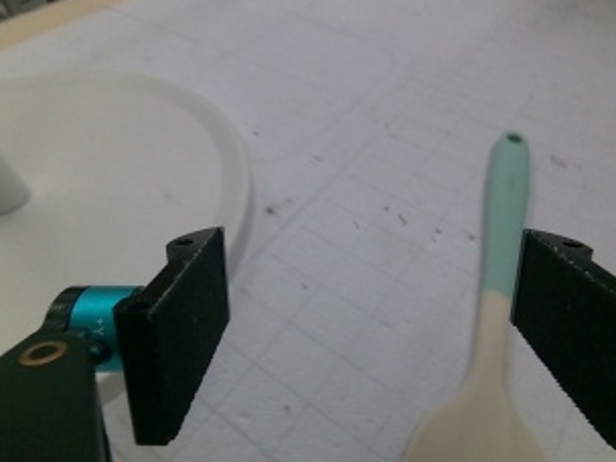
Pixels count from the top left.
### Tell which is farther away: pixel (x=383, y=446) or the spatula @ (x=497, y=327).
spatula @ (x=497, y=327)

